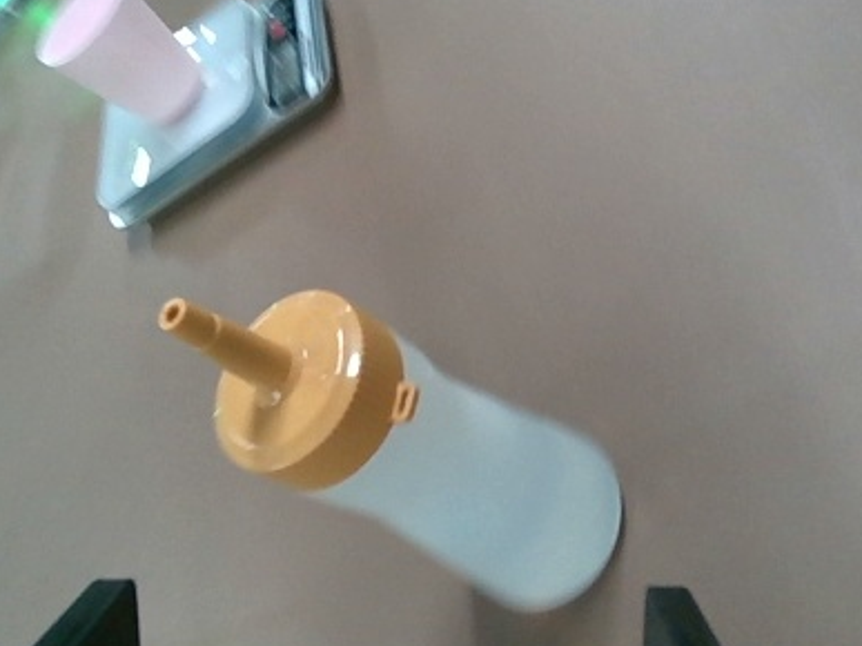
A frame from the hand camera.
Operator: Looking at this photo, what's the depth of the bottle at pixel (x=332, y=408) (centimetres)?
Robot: 21.6
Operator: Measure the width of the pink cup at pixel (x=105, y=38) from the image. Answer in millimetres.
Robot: 65
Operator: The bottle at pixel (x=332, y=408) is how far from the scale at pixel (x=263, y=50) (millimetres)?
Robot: 456
